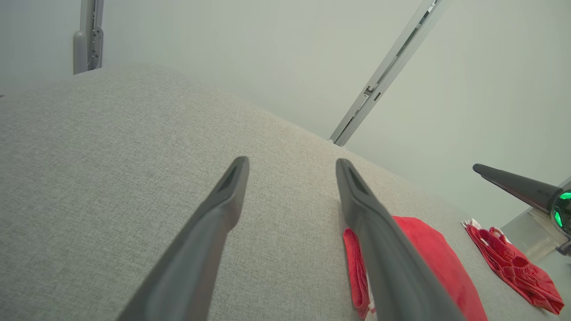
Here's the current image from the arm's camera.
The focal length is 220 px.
- What's the z-distance of the surface at (340, 248) from the camera? A rough figure will do.
- 276 mm.
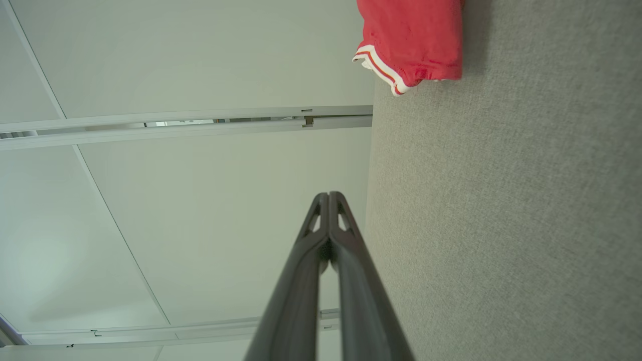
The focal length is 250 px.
- What's the z-distance of the surface at (42, 217) from the camera? A rough figure will do.
- 862 mm.
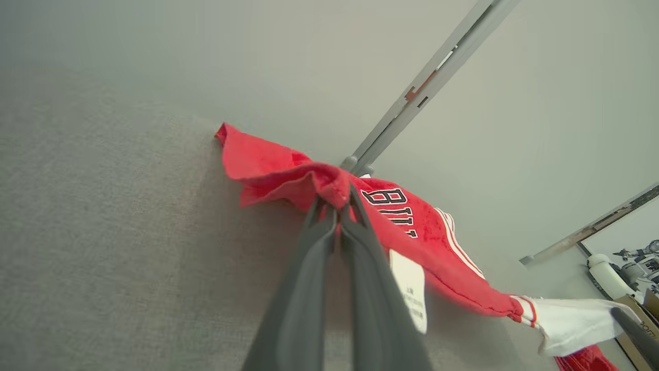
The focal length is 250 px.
- What's the z-distance of the surface at (533, 213) from the camera? A rough figure will do.
- 970 mm.
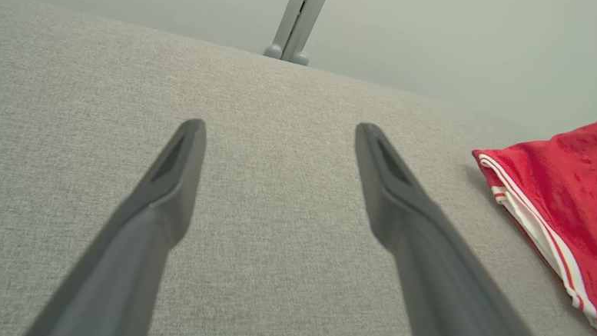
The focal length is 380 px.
- What's the z-distance of the surface at (388, 64) from the camera? A rough figure will do.
- 907 mm.
